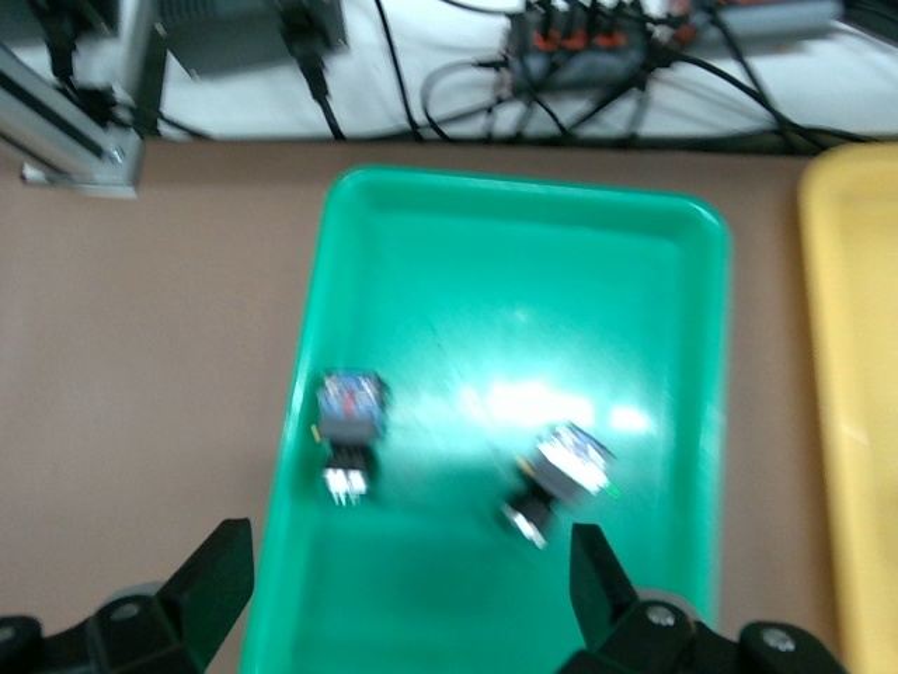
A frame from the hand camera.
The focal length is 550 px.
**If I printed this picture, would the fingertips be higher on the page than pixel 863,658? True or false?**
True.

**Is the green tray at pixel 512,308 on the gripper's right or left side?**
Hmm, right.

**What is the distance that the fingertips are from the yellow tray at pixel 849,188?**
346 millimeters away.

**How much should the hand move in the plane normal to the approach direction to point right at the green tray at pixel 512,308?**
Move 52 millimeters right and 57 millimeters up.

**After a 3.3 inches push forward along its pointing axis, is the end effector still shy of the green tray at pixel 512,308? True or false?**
true

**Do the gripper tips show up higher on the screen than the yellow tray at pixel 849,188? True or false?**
False.

